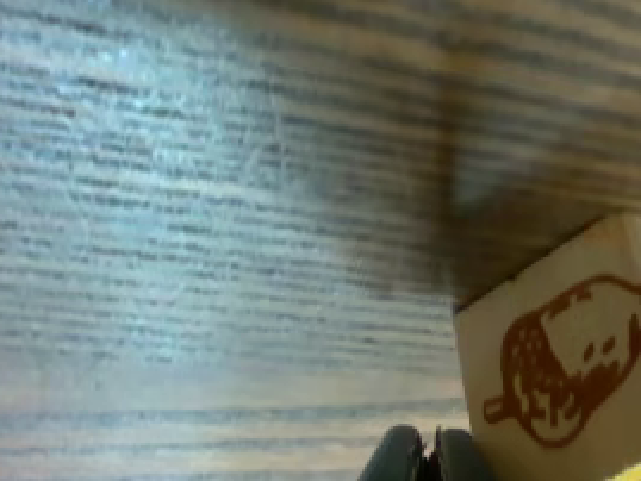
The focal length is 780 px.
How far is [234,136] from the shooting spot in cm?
8.2

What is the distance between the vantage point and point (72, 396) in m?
0.118

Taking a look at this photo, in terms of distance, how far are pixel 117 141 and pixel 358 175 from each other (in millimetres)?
25

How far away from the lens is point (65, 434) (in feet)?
0.413

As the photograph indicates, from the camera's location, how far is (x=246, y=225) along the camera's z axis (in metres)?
0.092

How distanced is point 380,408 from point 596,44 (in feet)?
0.234

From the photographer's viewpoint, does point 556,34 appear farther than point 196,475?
No

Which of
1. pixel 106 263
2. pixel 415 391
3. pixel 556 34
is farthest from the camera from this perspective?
pixel 415 391

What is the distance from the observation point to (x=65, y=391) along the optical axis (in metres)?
0.117

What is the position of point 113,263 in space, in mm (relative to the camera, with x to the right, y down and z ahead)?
(-24, 2, 97)

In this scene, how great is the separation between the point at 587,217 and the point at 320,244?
0.033m

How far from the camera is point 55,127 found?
81 millimetres

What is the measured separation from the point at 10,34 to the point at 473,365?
0.064 metres

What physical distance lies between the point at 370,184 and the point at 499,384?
0.096 feet

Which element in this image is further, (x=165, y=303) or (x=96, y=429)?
(x=96, y=429)

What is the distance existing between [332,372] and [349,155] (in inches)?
1.69

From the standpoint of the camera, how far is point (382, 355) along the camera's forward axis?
0.373 ft

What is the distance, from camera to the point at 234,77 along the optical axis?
0.077 meters

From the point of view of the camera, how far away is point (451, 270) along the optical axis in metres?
0.100

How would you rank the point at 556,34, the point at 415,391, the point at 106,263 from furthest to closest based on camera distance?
1. the point at 415,391
2. the point at 106,263
3. the point at 556,34

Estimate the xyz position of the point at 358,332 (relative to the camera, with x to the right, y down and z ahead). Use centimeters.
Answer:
(0.6, 1.3, 10.9)

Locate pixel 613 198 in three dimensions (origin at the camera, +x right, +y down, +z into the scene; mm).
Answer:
(36, -5, 91)

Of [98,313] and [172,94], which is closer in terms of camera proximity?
[172,94]
